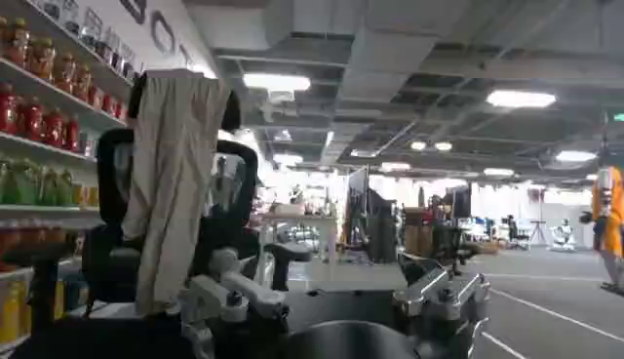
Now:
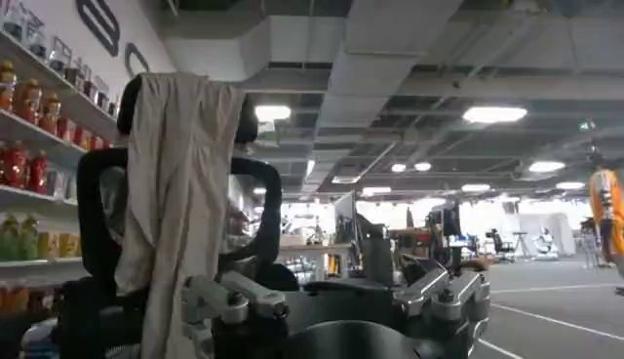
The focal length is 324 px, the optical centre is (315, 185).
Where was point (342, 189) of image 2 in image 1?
[361, 162]
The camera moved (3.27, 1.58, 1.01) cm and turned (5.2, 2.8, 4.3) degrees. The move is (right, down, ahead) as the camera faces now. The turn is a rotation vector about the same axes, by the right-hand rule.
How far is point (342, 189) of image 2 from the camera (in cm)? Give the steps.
Same point in image 1: (361, 162)
Lens distortion: small
Without the rotation = (361, 162) rotated by (-5.2, -2.8, -4.3) degrees = (344, 189)
Shift in x = 344 − 342 = 2 px, too small to triangulate
Depth ≈ 273.2 cm
